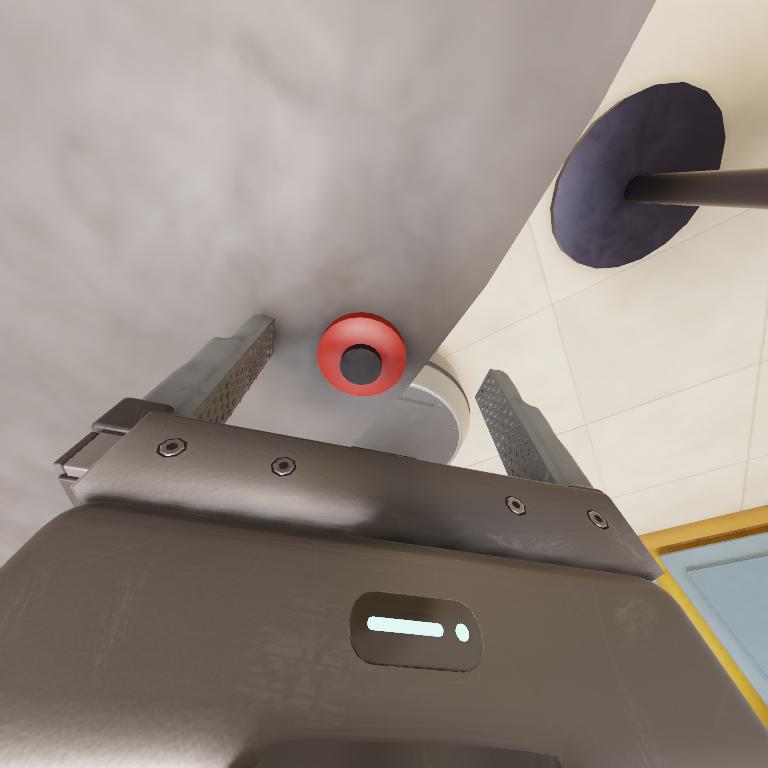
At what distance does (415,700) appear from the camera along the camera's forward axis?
0.035 meters

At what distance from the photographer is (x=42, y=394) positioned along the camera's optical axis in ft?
0.548

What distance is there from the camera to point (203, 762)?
29 mm

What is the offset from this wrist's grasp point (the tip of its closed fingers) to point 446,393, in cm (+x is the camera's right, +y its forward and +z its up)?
(18.8, 72.2, -4.1)

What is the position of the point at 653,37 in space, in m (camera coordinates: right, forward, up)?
(0.582, 0.631, 0.748)

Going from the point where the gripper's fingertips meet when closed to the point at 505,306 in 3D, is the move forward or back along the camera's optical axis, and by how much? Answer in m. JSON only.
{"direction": "forward", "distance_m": 0.810}

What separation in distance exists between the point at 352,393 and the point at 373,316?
4.3 cm

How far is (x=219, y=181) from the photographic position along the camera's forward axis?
11.0cm

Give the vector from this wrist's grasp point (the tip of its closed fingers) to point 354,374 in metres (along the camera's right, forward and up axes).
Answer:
(-0.014, -0.012, -0.008)

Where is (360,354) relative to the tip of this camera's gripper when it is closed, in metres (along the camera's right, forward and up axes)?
(-0.010, -0.018, 0.001)

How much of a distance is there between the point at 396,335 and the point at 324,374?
42mm

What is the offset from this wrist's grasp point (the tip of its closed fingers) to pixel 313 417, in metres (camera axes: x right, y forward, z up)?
(-0.041, 0.022, -0.032)

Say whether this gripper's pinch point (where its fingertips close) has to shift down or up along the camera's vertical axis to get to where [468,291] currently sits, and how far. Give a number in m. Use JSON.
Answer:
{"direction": "up", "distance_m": 0.031}

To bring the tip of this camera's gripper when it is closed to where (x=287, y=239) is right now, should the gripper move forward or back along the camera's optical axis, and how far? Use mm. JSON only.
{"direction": "back", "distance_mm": 32}

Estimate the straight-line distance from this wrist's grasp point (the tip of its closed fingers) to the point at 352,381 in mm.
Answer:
21

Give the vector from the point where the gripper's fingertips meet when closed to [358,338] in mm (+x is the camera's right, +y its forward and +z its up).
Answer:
(-11, -17, 9)

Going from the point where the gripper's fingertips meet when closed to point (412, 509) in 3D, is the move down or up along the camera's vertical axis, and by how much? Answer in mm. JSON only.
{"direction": "down", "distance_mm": 37}

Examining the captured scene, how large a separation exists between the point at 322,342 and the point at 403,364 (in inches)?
1.59

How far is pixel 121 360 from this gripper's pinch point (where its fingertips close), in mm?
138

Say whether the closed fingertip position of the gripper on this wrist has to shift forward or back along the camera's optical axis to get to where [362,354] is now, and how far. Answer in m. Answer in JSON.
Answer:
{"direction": "back", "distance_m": 0.018}
